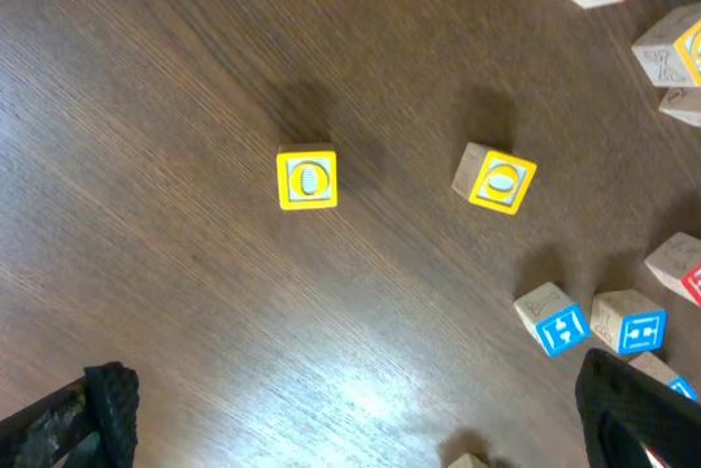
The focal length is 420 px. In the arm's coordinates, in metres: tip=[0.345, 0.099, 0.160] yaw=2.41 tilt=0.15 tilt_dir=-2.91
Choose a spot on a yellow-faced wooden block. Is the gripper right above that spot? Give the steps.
Yellow-faced wooden block: pixel (308, 174)
Where the gripper would land: (321, 212)
Gap right in the image ≈ -0.007 m
Gap up in the image ≈ 0.019 m
Image right, in the arm's axes = (cos(yaw), sin(yaw)) = (cos(2.41), sin(2.41)) = (-0.744, 0.668)
Image up, in the arm's axes = (-sin(yaw), cos(yaw)) = (-0.668, -0.744)
Move = gap right × image right + gap up × image up = -0.007 × (-0.744, 0.668) + 0.019 × (-0.668, -0.744) = (-0.007, -0.019) m
New position = tip + move = (0.345, 0.099) + (-0.007, -0.019) = (0.338, 0.080) m
Length of the move = √((-0.007)² + (-0.019)²) = 0.02025 m
Lined up (within 0.02 m)? 0.02025 ≥ 0.02, so no
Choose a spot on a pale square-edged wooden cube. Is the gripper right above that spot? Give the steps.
Pale square-edged wooden cube: pixel (688, 264)
Where the gripper would land: (321, 212)
Gap right in the image ≈ 0.233 m
Gap up in the image ≈ -0.039 m
Image right, in the arm's axes = (cos(yaw), sin(yaw)) = (cos(2.41), sin(2.41)) = (-0.744, 0.668)
Image up, in the arm's axes = (-sin(yaw), cos(yaw)) = (-0.668, -0.744)
Move = gap right × image right + gap up × image up = 0.233 × (-0.744, 0.668) + (-0.039) × (-0.668, -0.744) = (-0.147, 0.185) m
New position = tip + move = (0.345, 0.099) + (-0.147, 0.185) = (0.198, 0.284) m
Length of the move = √((-0.147)² + 0.185²) = 0.236 m
Lined up (within 0.02 m)? 0.236 ≥ 0.02, so no
